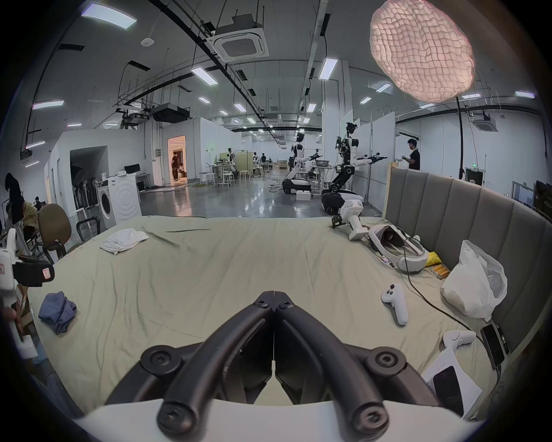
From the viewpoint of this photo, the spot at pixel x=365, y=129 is two hundred ninety-one centimetres away.
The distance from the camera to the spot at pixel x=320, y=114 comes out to five hundred ninety centimetres.
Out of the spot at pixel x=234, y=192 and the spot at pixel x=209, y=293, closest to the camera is the spot at pixel x=209, y=293.
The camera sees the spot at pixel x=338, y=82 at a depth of four hundred twenty-two centimetres.
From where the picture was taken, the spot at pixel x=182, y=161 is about six hundred twenty-nine centimetres away.
